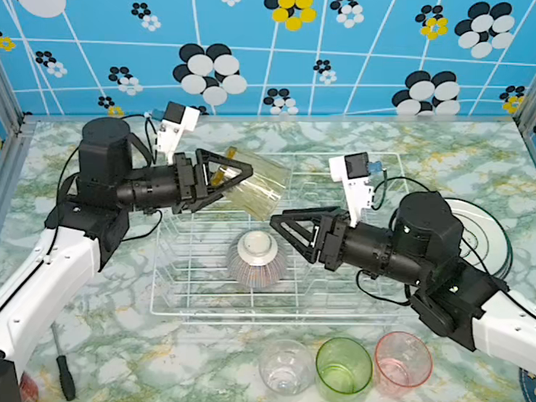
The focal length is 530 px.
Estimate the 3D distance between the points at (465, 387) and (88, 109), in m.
0.95
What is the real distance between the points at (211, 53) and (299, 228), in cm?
53.8
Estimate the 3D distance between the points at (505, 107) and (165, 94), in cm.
78.5
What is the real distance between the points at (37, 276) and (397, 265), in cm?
40.7
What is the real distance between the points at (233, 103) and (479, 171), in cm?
55.3
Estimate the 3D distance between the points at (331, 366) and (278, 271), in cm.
17.3
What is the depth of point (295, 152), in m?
1.17
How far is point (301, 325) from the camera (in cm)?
91.8
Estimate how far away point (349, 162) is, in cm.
67.2
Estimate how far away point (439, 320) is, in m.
0.59
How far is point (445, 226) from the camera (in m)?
0.57
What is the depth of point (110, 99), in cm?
123.4
